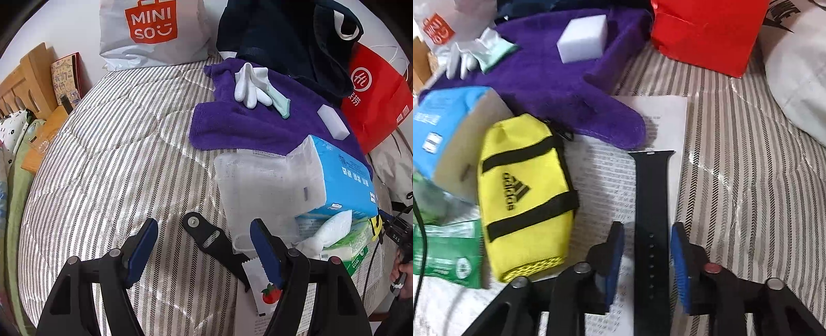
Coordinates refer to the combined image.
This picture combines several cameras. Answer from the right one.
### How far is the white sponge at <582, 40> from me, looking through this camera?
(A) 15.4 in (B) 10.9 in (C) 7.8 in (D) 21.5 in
(C)

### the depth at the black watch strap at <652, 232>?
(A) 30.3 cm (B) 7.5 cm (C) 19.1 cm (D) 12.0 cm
(D)

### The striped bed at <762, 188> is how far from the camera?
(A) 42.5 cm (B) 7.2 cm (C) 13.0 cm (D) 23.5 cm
(C)

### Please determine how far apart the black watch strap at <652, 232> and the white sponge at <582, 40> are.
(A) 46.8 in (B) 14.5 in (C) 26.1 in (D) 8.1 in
(D)

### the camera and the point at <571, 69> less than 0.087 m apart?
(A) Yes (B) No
(B)

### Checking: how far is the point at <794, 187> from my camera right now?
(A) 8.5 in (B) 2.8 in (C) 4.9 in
(C)

